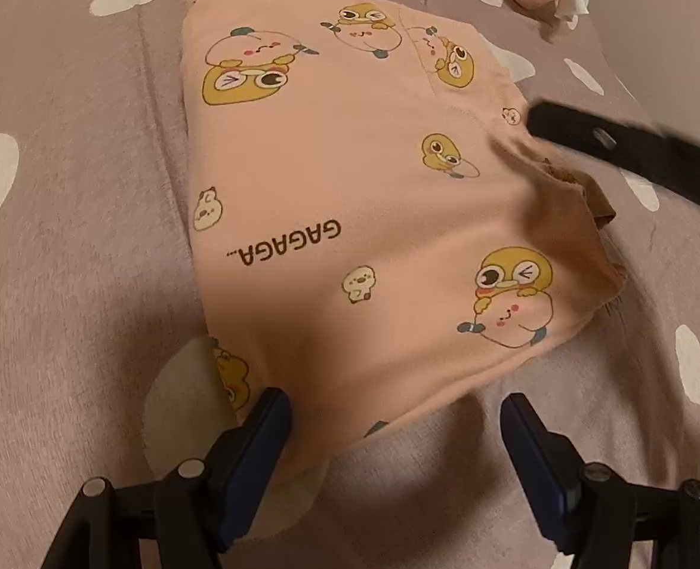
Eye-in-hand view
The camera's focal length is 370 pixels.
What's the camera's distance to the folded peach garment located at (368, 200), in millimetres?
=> 116
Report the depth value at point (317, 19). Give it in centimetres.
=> 14.9
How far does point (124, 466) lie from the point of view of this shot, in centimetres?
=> 8.6
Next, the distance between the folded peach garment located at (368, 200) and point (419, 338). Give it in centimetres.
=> 4.8
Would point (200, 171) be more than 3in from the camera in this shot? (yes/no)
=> Yes
